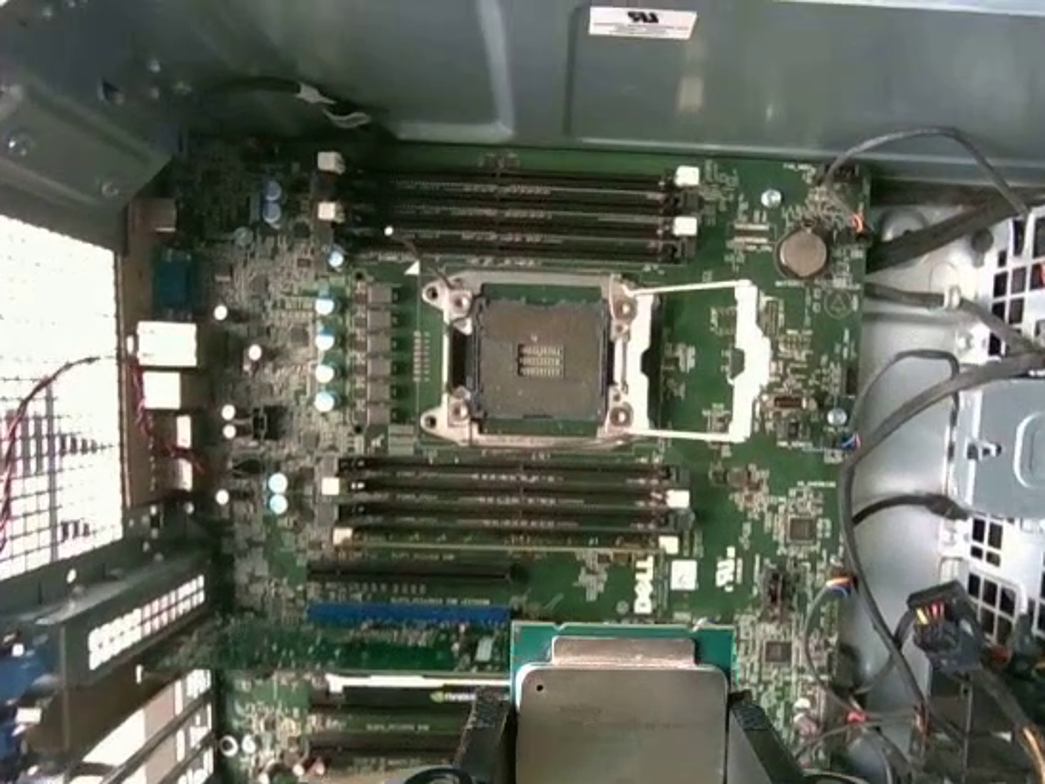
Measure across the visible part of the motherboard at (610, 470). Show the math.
Physical size ~ 28.2 cm
Edge pixels: (207, 465), (835, 473)
Size in the image = sqrt((835 - 207)**2 + (473 - 465)**2) = 628 px
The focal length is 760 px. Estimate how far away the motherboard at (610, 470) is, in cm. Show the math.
Distance from the camera = focal length * physical size / size in the image = 760 * 28.2 / 628 = 34.1 cm
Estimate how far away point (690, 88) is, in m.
0.263
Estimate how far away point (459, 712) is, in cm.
34.7
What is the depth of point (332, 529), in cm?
33.3
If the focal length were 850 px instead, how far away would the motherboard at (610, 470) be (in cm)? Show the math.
Distance from the camera = focal length * physical size / size in the image = 850 * 28.2 / 628 = 38.2 cm
